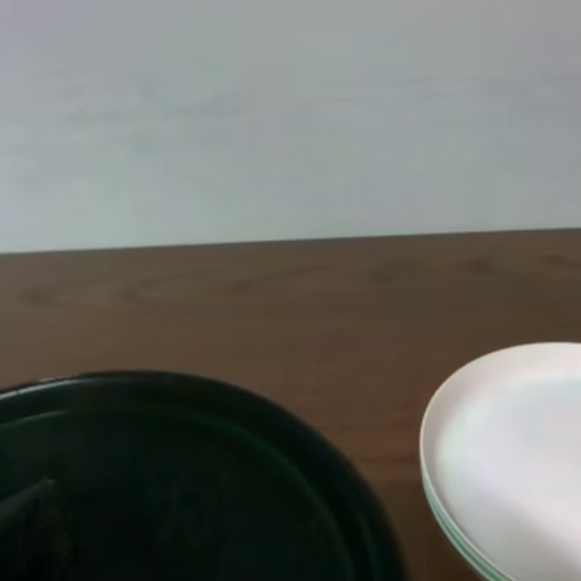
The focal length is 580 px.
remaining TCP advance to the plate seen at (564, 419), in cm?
21.5 centimeters
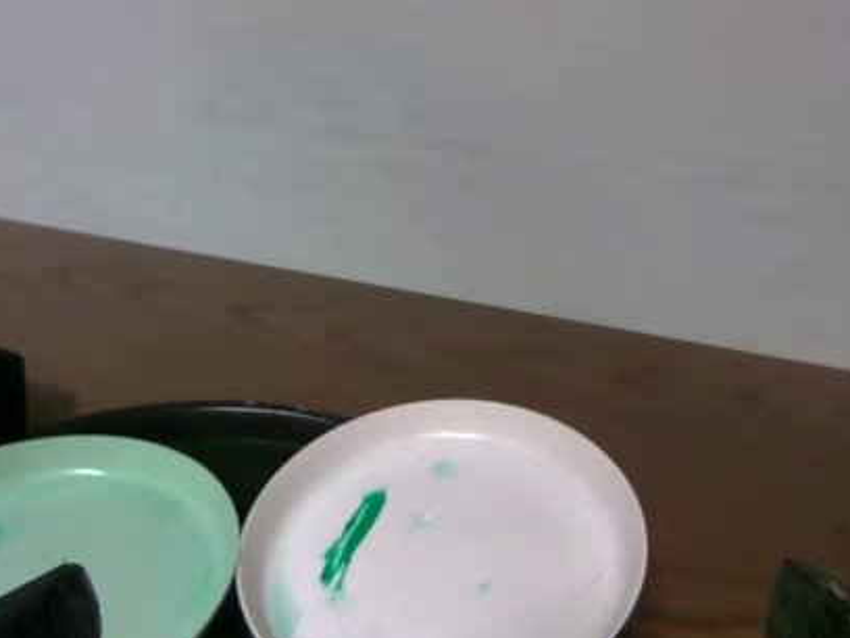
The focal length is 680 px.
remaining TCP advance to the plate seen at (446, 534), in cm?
19.8 centimeters
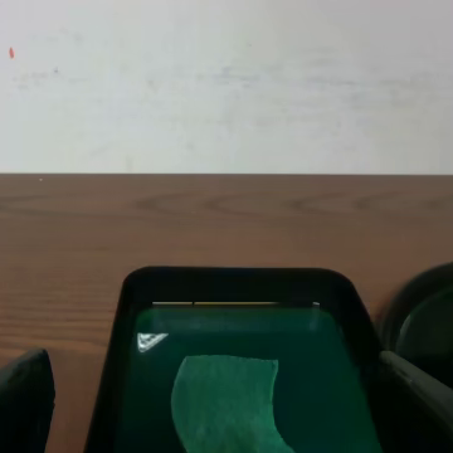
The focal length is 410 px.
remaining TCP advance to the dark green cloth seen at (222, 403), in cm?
10.5 centimeters
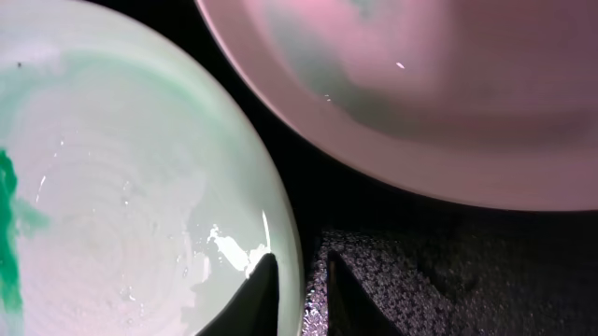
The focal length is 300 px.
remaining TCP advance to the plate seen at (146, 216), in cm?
3.2 centimeters
